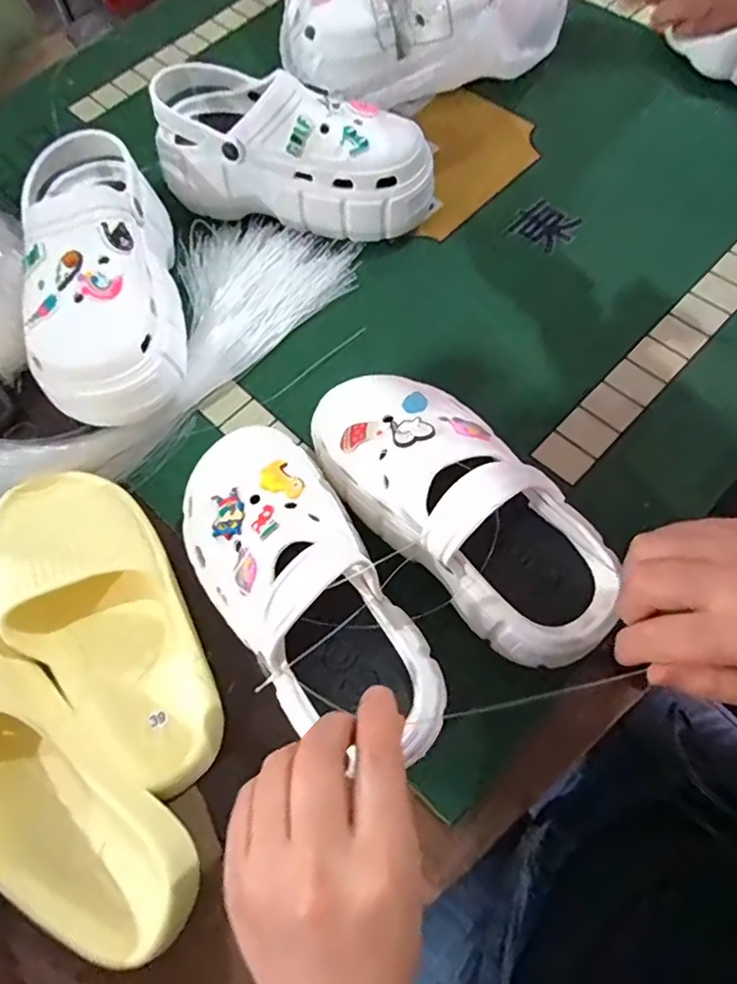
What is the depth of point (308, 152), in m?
0.482
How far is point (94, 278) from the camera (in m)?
0.420
